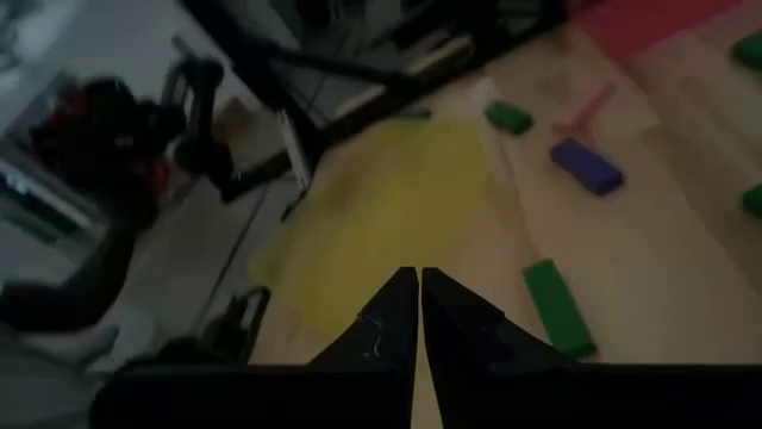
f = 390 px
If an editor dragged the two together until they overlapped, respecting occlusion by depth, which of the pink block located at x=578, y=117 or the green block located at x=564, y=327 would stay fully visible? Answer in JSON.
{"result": "the green block"}
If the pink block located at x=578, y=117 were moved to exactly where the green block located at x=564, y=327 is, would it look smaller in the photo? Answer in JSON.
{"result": "no"}
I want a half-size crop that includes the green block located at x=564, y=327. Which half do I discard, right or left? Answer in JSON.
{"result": "left"}
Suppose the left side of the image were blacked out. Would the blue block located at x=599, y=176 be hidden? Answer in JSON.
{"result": "no"}
